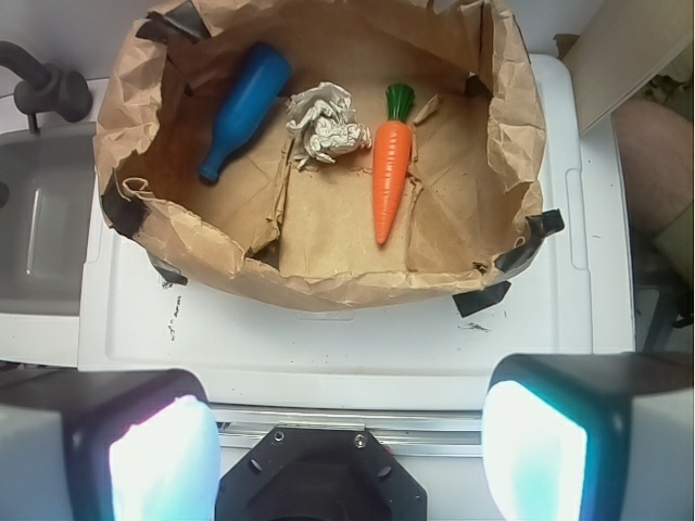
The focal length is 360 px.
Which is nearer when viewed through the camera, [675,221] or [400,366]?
[400,366]

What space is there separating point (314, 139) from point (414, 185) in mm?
88

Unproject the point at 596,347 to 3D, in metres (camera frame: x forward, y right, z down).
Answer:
(0.263, 0.206, 0.063)

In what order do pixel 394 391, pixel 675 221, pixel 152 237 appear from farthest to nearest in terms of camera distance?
1. pixel 675 221
2. pixel 394 391
3. pixel 152 237

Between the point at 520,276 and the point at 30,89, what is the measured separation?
1.490 feet

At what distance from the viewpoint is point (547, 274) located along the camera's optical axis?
273 millimetres

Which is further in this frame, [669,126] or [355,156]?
[669,126]

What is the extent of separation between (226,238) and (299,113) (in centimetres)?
16.7

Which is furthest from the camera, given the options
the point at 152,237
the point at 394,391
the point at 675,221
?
the point at 675,221

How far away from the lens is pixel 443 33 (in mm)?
217

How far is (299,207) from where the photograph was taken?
0.292 metres

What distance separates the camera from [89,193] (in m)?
0.334

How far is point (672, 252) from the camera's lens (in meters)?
0.390

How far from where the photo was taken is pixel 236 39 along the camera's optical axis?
0.256 metres

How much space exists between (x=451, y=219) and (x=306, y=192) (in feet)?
0.387

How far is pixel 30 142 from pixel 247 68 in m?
0.257

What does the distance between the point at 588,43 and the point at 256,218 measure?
0.297m

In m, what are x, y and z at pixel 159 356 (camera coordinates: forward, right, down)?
(0.285, -0.138, 0.073)

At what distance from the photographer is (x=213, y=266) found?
16.2 centimetres

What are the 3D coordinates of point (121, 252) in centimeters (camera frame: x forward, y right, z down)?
(29.8, -17.8, -1.1)

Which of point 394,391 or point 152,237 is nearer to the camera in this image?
point 152,237

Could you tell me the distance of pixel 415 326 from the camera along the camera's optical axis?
27.5cm

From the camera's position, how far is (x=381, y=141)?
0.277m
